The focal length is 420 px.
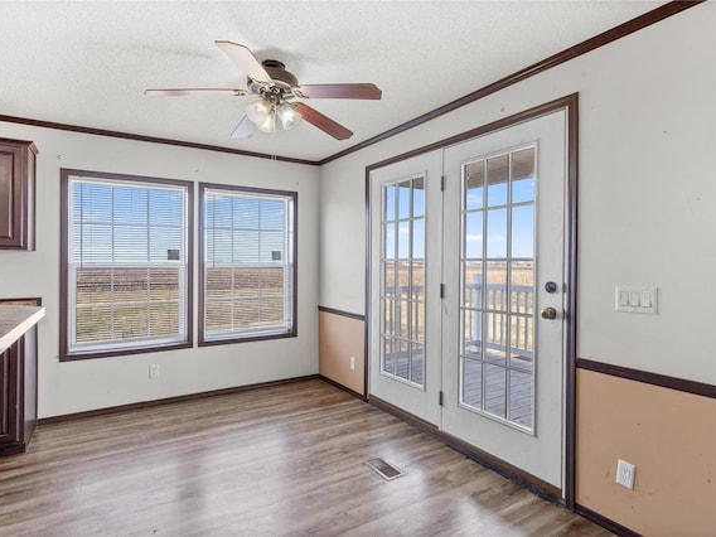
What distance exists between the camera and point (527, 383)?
2.64 m

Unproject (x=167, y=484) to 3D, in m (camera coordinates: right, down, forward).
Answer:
(-1.17, 1.33, 2.61)

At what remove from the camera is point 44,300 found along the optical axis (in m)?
3.60

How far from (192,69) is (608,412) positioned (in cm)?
309

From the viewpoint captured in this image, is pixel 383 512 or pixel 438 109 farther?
pixel 438 109

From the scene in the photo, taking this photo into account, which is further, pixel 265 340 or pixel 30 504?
pixel 265 340

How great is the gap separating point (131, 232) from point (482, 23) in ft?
11.5

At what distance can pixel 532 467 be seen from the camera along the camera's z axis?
8.41 ft

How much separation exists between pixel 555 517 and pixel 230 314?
3.43m

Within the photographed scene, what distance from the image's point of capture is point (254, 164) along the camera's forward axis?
4.59m

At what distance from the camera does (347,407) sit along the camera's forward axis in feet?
13.1

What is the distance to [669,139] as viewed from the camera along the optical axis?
1979 millimetres

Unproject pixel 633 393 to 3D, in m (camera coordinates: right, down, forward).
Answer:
(1.37, 0.62, 2.10)

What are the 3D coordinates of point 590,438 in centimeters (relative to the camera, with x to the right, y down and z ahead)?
(125, 91, 228)

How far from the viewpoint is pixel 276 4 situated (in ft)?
6.49

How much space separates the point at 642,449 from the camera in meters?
2.06

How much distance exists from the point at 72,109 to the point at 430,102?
2759 mm

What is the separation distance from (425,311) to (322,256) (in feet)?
6.18

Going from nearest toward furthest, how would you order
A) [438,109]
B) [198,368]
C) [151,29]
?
1. [151,29]
2. [438,109]
3. [198,368]

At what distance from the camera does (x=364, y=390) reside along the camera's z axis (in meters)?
4.20

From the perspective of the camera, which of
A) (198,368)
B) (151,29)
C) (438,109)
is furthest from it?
(198,368)

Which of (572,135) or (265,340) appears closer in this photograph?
(572,135)

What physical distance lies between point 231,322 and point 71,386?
1.49 metres
